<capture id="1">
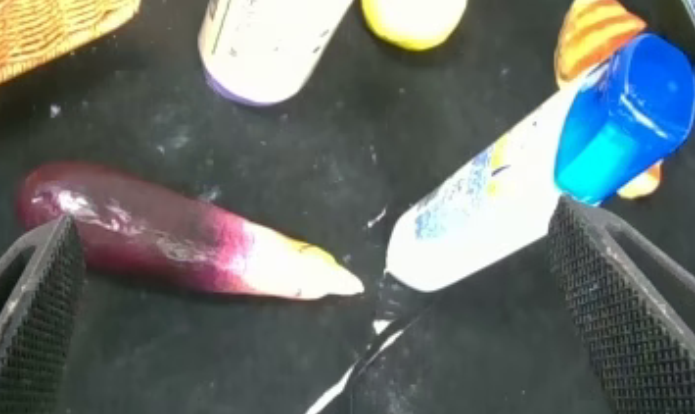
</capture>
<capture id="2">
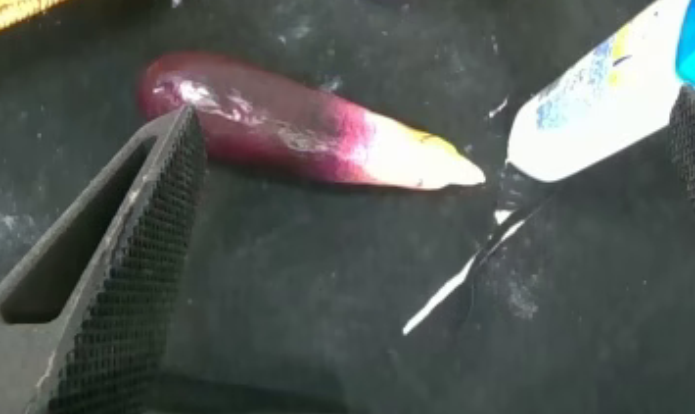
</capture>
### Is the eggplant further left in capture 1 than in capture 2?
Yes.

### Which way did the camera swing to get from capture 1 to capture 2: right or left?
Left.

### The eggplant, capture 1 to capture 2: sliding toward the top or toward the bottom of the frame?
Toward the top.

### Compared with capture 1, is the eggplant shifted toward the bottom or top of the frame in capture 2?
Top.

